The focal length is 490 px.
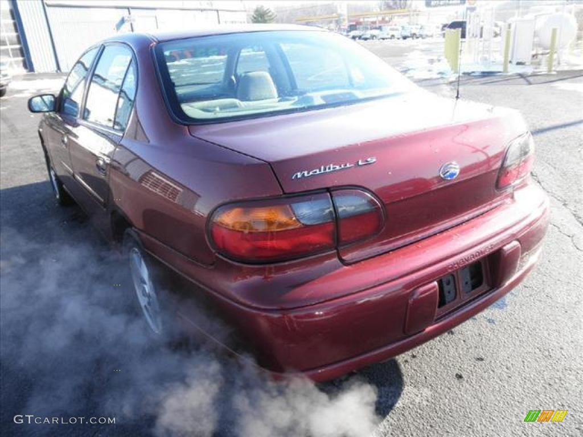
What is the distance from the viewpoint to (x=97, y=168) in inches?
110

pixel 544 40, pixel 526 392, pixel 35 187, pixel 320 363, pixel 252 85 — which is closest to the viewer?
pixel 320 363

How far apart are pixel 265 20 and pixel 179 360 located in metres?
71.5

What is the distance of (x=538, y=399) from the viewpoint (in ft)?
6.93

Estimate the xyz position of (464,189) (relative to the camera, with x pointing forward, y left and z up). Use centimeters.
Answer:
(196, -69, 12)

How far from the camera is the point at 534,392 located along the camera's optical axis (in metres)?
2.15

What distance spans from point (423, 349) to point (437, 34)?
60.8 meters

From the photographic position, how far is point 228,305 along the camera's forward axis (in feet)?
5.65

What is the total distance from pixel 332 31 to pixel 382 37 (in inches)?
2215

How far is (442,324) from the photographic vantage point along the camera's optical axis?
191 cm

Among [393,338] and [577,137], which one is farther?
[577,137]

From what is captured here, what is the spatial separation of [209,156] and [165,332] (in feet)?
3.42

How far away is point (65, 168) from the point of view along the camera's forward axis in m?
3.82

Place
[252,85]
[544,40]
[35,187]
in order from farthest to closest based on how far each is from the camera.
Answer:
1. [544,40]
2. [35,187]
3. [252,85]

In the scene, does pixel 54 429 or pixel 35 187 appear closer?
pixel 54 429

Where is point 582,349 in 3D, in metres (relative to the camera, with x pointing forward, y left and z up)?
(2.41, -1.43, -0.64)

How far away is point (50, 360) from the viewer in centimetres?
261

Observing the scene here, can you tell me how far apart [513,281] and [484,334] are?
0.53 m

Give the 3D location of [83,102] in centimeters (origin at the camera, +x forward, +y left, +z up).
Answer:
(324, 137, 77)

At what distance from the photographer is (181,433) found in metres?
2.06

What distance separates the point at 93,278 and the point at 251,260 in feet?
7.06

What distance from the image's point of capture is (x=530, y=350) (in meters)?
2.42

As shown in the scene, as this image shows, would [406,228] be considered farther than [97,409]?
No
